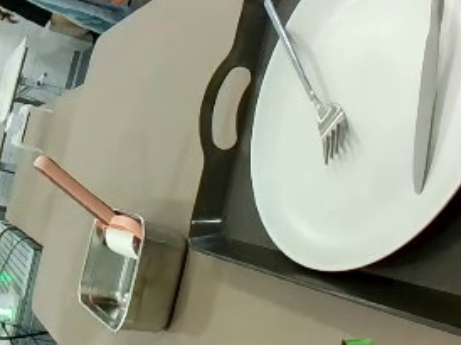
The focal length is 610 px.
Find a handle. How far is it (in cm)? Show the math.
Location: (46, 165)
Edge pixels: (36, 158), (111, 220)
Span in the image = √((111 - 36)² + (220 - 158)²) = 97 px
Actual span ≈ 10.9 cm
Depth = focal length × actual span / span in the image = 610 × 10.9 / 97 = 68.5 cm
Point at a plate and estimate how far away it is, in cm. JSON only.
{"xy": [340, 216], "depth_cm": 41.2}
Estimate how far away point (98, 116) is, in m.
1.086
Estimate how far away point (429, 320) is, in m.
0.308
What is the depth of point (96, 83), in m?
1.164
